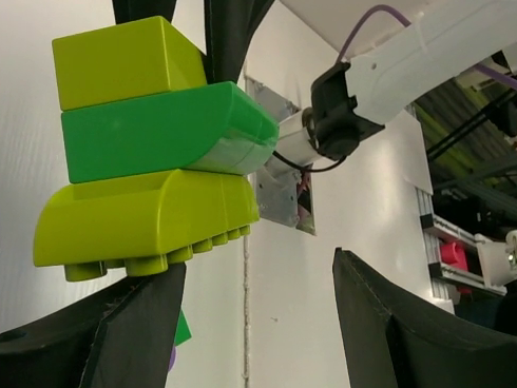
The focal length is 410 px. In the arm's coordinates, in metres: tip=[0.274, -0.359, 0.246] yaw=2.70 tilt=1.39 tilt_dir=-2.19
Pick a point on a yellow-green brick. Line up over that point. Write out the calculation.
Yellow-green brick: at (138, 58)
Spot straight below the gripper: (44, 334)
Offset right in the picture ≈ -0.065 m, ignoring height (the point only appears right of the landing spot because of the viewpoint)
Offset up in the picture ≈ 0.030 m
Picture right, in the arm's axes = (cos(yaw), sin(yaw)) = (cos(2.70), sin(2.70)) = (-0.904, 0.427)
Picture up, in the arm's axes = (-sin(yaw), cos(yaw)) = (-0.427, -0.904)
Move = offset right × picture right + offset up × picture up = -0.065 × (-0.904, 0.427) + 0.030 × (-0.427, -0.904) = (0.046, -0.055) m
Goal = tip + move = (0.274, -0.359) + (0.046, -0.055) = (0.320, -0.414) m
Distance to move = √(0.046² + (-0.055)²) = 0.072 m
Already lined up (within 0.02 m)? 0.072 ≥ 0.02, so no
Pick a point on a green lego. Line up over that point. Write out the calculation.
Green lego: at (209, 128)
Spot straight below the gripper: (44, 334)
Offset right in the picture ≈ -0.048 m, ignoring height (the point only appears right of the landing spot because of the viewpoint)
Offset up in the picture ≈ 0.013 m
Picture right, in the arm's axes = (cos(yaw), sin(yaw)) = (cos(2.70), sin(2.70)) = (-0.904, 0.427)
Picture up, in the arm's axes = (-sin(yaw), cos(yaw)) = (-0.427, -0.904)
Move = offset right × picture right + offset up × picture up = -0.048 × (-0.904, 0.427) + 0.013 × (-0.427, -0.904) = (0.038, -0.032) m
Goal = tip + move = (0.274, -0.359) + (0.038, -0.032) = (0.312, -0.391) m
Distance to move = √(0.038² + (-0.032)²) = 0.050 m
Already lined up (within 0.02 m)? 0.050 ≥ 0.02, so no
